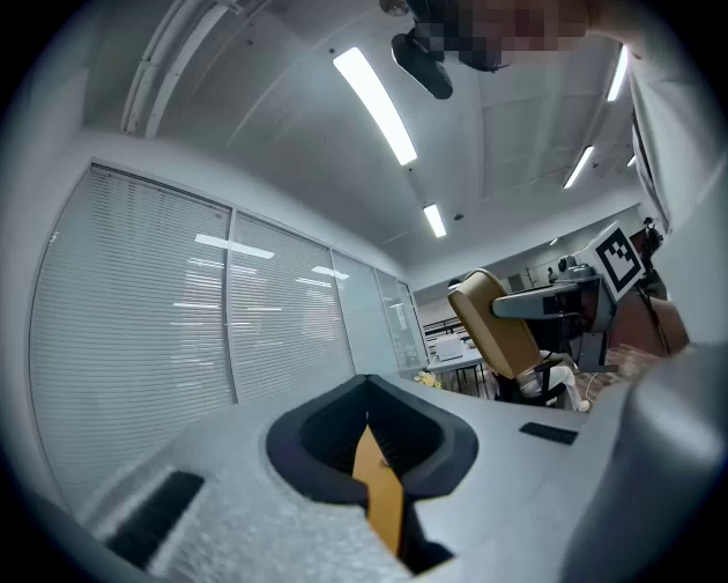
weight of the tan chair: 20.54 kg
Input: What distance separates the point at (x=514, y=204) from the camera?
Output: Its depth is about 3.12 m.
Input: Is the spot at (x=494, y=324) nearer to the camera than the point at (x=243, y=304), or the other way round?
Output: The spot at (x=494, y=324), I think.
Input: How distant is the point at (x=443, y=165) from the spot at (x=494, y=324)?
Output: roughly 3.08 m
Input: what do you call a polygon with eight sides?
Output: an octagon
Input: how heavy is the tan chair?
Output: the tan chair weighs 20.54 kg.
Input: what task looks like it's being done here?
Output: a gripper seems to be holding or handling a flat yellow-orange piece over a grey surface.
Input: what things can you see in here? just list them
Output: gripper, orange piece, blinds, ceiling lights, tan chair, black and white marker, table, person
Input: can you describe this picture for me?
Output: it's a fisheye view of an office-like room with a dark gripper and an orange piece up front, window blinds on the left, a tan chair on the right and part of a person overhead.
